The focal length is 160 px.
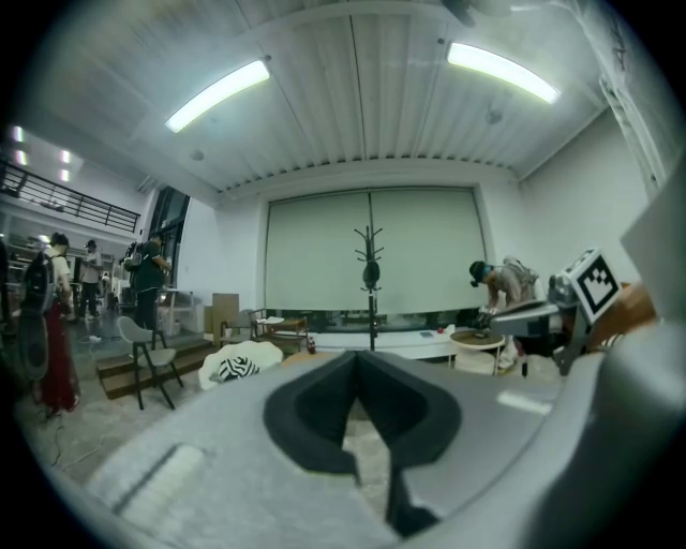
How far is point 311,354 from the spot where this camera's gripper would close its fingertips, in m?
1.534

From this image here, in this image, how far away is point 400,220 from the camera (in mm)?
2309

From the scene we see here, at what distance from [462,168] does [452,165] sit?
16.8cm

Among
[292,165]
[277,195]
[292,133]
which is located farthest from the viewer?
[277,195]

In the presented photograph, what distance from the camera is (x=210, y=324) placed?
7.379 feet

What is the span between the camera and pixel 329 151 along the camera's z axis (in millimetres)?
1993

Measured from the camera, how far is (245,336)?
6.170 ft

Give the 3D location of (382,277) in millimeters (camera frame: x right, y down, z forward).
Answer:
(437, 135, 2248)

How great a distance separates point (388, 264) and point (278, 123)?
2292 mm

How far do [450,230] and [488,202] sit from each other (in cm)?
78.7

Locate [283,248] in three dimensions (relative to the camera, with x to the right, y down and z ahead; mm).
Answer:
(-1091, -314, 2499)

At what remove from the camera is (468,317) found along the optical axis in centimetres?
208.6

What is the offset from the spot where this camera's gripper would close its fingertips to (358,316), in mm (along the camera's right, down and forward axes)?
(108, 707, 2321)

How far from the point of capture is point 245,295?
2277 millimetres

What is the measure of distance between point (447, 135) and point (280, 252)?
2.964 meters

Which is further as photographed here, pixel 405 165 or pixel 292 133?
pixel 405 165

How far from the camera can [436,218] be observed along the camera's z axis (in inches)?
88.30

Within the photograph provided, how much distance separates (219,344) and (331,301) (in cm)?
212.9

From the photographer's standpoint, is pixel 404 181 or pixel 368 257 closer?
pixel 368 257

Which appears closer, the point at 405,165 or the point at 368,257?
the point at 368,257

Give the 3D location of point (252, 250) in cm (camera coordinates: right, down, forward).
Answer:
(-157.1, -27.5, 234.6)

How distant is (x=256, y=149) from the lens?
1744 millimetres

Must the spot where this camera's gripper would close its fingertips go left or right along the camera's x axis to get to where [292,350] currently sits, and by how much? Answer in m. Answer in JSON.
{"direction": "left", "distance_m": 0.809}

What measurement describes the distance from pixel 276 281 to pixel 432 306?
2.392 meters

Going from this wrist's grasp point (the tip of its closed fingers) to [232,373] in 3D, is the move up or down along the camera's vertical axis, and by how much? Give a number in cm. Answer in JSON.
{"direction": "down", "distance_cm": 92.2}

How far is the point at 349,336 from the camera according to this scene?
223.5 centimetres

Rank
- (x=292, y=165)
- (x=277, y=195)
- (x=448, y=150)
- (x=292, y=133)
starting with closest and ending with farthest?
(x=292, y=133)
(x=448, y=150)
(x=292, y=165)
(x=277, y=195)
